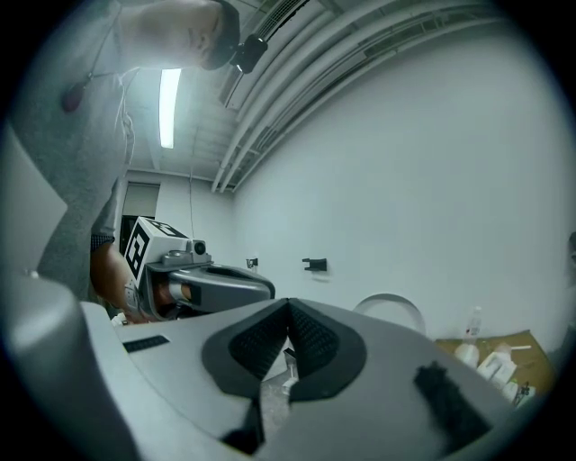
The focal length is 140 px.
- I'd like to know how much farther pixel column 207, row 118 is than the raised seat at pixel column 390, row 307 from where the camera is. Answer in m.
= 0.84
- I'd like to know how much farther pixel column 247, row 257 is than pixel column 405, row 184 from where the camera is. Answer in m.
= 1.46
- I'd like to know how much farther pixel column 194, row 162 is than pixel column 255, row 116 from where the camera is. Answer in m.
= 0.92
